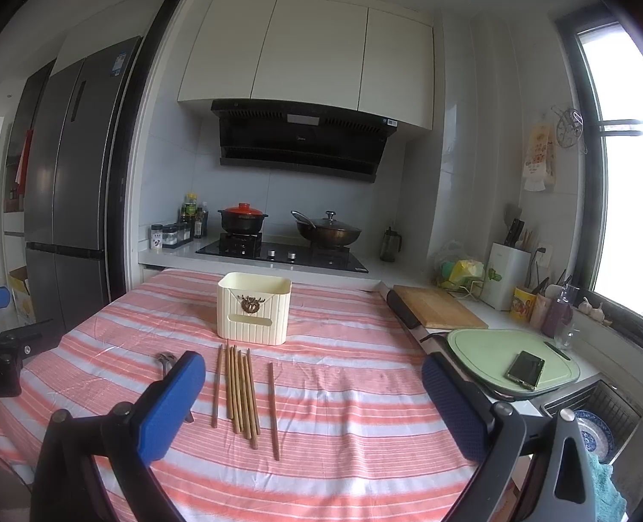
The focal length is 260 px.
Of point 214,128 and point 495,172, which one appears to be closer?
point 495,172

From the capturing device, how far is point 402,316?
29.43 inches

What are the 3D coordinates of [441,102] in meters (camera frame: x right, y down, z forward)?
(0.577, -0.764, 0.998)

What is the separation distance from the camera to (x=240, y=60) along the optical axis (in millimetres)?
959

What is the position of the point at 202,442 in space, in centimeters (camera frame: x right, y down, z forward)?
(-16.0, 24.4, 26.5)

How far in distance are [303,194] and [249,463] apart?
1.40m

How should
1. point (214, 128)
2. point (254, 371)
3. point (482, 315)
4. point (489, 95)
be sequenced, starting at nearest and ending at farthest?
point (254, 371), point (482, 315), point (489, 95), point (214, 128)

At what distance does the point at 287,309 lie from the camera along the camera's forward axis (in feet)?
1.86

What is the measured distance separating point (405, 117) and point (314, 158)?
533 mm

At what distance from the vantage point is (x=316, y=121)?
1.17m

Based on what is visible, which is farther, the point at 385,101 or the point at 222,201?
the point at 222,201

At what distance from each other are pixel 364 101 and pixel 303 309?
0.97m

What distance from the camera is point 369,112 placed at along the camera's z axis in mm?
1068

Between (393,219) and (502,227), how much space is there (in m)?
0.72

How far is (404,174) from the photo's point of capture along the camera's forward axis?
4.816ft

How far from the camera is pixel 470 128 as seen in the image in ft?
3.25

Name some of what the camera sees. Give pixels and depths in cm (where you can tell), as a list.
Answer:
- wooden board (437, 312): 68.4 cm
- cream utensil holder (253, 308): 53.5 cm
- green board (488, 355): 46.5 cm
- phone (526, 368): 39.1 cm
- sink (622, 414)

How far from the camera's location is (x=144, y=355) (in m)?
0.41
